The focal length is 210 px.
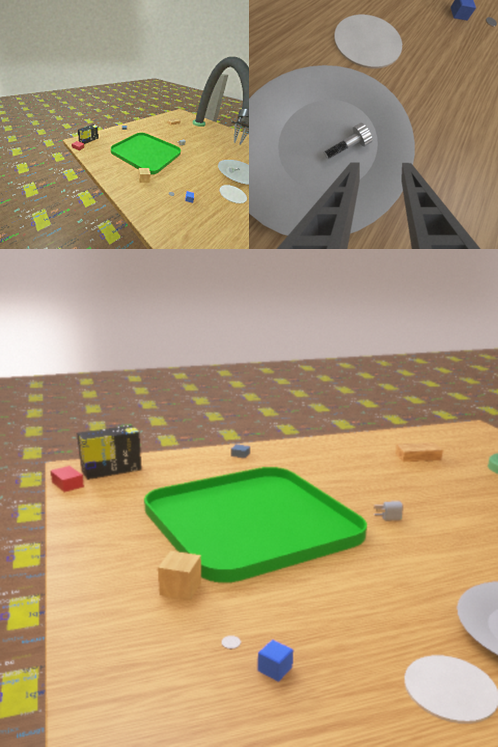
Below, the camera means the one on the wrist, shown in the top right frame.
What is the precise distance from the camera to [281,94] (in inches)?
8.93

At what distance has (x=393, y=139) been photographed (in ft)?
0.756

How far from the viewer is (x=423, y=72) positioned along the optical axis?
291mm

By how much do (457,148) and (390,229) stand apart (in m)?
0.123

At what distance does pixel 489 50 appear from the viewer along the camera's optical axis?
1.104ft

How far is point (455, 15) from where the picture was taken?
345mm

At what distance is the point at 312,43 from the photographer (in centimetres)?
27.6

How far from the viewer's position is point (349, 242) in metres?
0.196

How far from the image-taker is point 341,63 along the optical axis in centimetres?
27.2

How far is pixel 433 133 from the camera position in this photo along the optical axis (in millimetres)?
255

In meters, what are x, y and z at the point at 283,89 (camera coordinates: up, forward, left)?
(0.037, 0.228, 0.096)

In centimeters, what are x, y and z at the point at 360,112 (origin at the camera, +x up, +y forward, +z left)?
(1.4, 24.4, 1.5)

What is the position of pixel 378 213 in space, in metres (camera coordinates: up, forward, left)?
(-0.081, 0.193, -0.005)
